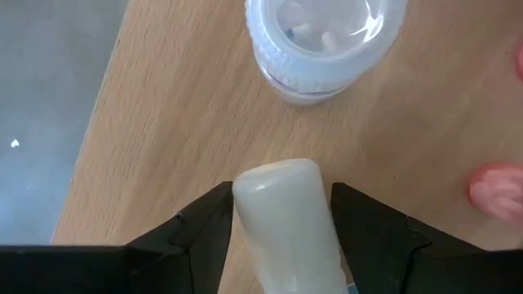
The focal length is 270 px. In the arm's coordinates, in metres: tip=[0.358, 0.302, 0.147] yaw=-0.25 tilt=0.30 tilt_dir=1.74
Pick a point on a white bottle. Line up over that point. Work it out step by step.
White bottle: at (279, 192)
Where the gripper would land: (287, 195)
Error right in the picture ≈ -0.003 m
Error up in the picture ≈ 0.004 m
Picture right, in the arm's axes = (cos(yaw), sin(yaw)) = (cos(-0.25), sin(-0.25)) = (0.969, -0.247)
Picture up, in the arm's axes = (-sin(yaw), cos(yaw)) = (0.247, 0.969)
Move = error right * picture right + error up * picture up = -0.003 * (0.969, -0.247) + 0.004 * (0.247, 0.969) = (-0.002, 0.005) m
Goal = tip + move = (0.358, 0.302) + (-0.002, 0.005) = (0.356, 0.307) m
Distance to move = sqrt((-0.002)^2 + 0.005^2) = 0.005 m
Lined up before the move (within 0.02 m)? 0.005 < 0.02, so yes
